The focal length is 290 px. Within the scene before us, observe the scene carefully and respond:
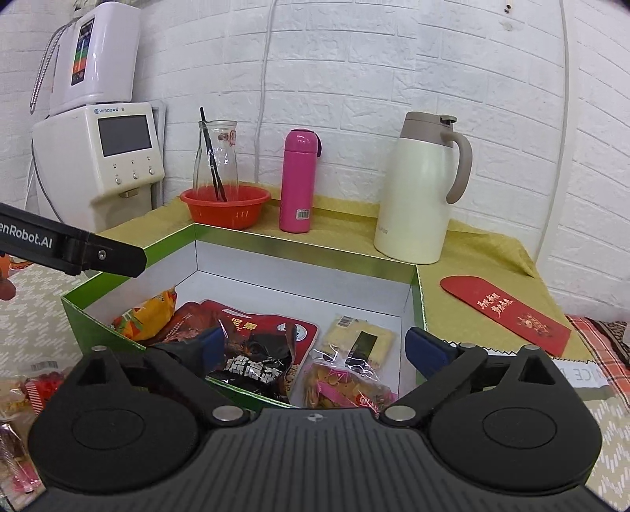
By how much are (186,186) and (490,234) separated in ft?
2.439

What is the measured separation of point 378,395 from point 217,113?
680 millimetres

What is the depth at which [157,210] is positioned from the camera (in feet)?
2.024

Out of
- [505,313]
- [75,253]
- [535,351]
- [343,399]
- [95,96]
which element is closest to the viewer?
[535,351]

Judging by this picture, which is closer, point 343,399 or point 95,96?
point 343,399

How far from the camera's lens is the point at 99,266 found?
12.8 cm

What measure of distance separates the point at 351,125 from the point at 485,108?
0.284 m

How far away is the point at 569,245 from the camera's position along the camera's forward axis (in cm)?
48.9

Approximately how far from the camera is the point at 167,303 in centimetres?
24.5

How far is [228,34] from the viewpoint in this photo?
0.534m

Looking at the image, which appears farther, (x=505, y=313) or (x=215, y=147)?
(x=215, y=147)

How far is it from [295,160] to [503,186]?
426 mm

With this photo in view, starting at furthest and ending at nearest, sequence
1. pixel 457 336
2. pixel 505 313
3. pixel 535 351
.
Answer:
1. pixel 505 313
2. pixel 457 336
3. pixel 535 351

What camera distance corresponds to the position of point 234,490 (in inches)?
1.35

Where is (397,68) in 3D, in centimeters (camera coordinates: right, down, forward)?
(16.2, -37.5, 48.5)

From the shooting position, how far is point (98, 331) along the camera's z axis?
0.162 metres

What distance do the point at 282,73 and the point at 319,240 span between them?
37.4cm

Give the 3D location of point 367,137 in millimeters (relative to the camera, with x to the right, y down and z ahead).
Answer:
(104, -241, 555)

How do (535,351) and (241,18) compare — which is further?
(241,18)

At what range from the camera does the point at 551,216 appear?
18.94 inches

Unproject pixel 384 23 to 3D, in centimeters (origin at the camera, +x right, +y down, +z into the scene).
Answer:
(13.9, -47.6, 45.1)

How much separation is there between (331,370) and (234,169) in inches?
18.13

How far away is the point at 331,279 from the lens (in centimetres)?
33.0
